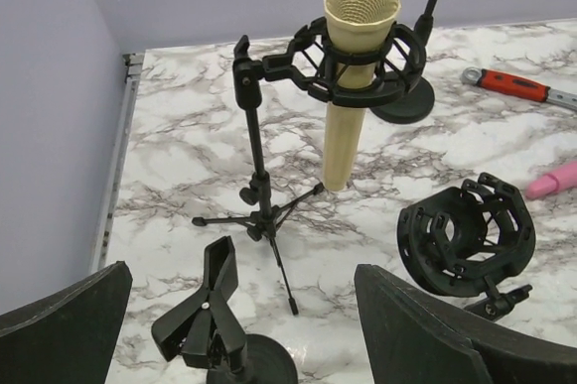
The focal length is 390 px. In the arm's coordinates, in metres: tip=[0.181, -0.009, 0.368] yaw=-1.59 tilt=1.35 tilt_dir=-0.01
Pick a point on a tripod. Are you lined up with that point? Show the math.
Tripod: pixel (262, 224)
Spot straight below the gripper: (276, 376)
Gap right in the image ≈ -0.011 m
Gap up in the image ≈ 0.175 m
Image right, in the arm's axes = (cos(yaw), sin(yaw)) = (cos(-1.59), sin(-1.59)) = (-0.019, -1.000)
Image up, in the arm's axes = (-sin(yaw), cos(yaw)) = (1.000, -0.019)
Move = gap right · image right + gap up · image up = -0.011 · (-0.019, -1.000) + 0.175 · (1.000, -0.019) = (0.175, 0.008) m
New position = tip + move = (0.181, -0.009) + (0.175, 0.008) = (0.356, -0.001) m
Distance to move = √(0.175² + 0.008²) = 0.175 m
Lined up (within 0.02 m)? 0.175 ≥ 0.02, so no
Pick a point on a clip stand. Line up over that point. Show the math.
Clip stand: pixel (443, 229)
Spot straight below the gripper: (276, 376)
Gap right in the image ≈ 0.134 m
Gap up in the image ≈ 0.078 m
Image right, in the arm's axes = (cos(yaw), sin(yaw)) = (cos(-1.59), sin(-1.59)) = (-0.019, -1.000)
Image up, in the arm's axes = (-sin(yaw), cos(yaw)) = (1.000, -0.019)
Move = gap right · image right + gap up · image up = 0.134 · (-0.019, -1.000) + 0.078 · (1.000, -0.019) = (0.075, -0.135) m
New position = tip + move = (0.181, -0.009) + (0.075, -0.135) = (0.256, -0.144) m
Distance to move = √(0.075² + (-0.135)²) = 0.154 m
Lined up already (within 0.02 m)? 0.154 ≥ 0.02, so no
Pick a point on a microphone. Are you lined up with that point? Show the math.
Microphone: pixel (361, 9)
Spot straight below the gripper: (276, 376)
Gap right in the image ≈ 0.069 m
Gap up in the image ≈ 0.178 m
Image right, in the arm's axes = (cos(yaw), sin(yaw)) = (cos(-1.59), sin(-1.59)) = (-0.019, -1.000)
Image up, in the arm's axes = (-sin(yaw), cos(yaw)) = (1.000, -0.019)
Move = gap right · image right + gap up · image up = 0.069 · (-0.019, -1.000) + 0.178 · (1.000, -0.019) = (0.177, -0.072) m
New position = tip + move = (0.181, -0.009) + (0.177, -0.072) = (0.358, -0.081) m
Distance to move = √(0.177² + (-0.072)²) = 0.191 m
Lined up (within 0.02 m)? 0.191 ≥ 0.02, so no
